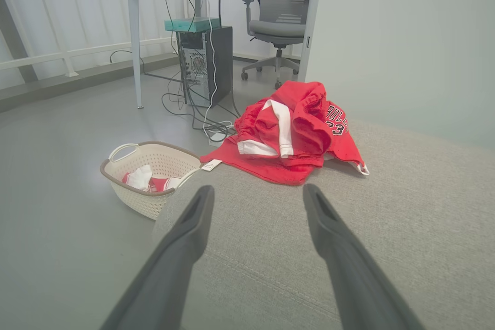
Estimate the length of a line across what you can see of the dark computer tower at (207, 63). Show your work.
Physical size ≈ 44.9 cm
Edges: (204, 30), (212, 105)
Size in the image = √((212 − 204)² + (105 − 30)²) = 75 px
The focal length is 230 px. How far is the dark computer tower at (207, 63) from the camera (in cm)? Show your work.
Depth = focal length × physical size / size in the image = 230 × 44.9 / 75 = 137.7 cm
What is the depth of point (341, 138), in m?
0.36
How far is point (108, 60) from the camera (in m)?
2.18
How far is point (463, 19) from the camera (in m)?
0.59
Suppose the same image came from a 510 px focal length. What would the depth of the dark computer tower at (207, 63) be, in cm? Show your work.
Depth = focal length × physical size / size in the image = 510 × 44.9 / 75 = 305.3 cm
